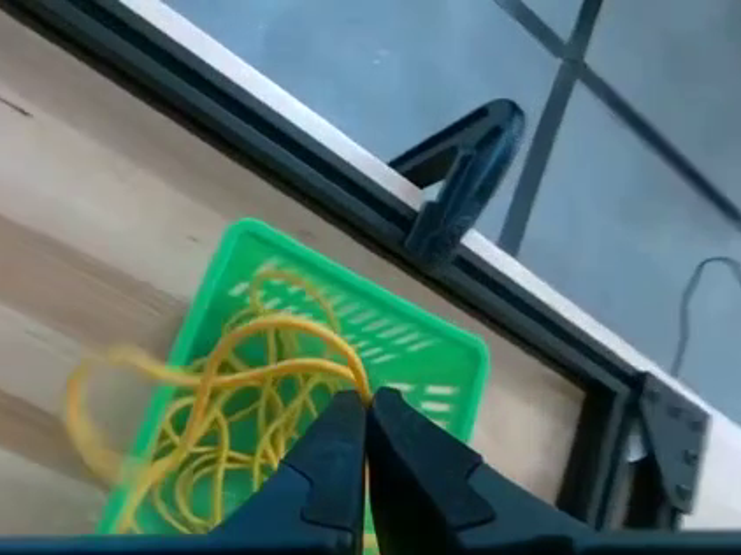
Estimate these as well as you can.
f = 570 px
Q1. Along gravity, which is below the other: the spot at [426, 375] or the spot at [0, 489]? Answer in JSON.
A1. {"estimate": "spot at [0, 489]"}

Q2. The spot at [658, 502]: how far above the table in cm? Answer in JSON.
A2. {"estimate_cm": 1.5}

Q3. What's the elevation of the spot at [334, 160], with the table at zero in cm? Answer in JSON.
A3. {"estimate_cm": 1.6}

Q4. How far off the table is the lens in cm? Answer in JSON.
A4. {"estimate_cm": 22.6}

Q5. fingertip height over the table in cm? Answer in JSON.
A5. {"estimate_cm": 13.1}

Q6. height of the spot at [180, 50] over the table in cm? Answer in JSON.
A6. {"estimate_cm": 1.6}

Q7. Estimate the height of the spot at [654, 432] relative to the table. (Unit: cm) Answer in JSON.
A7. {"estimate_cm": 2.0}

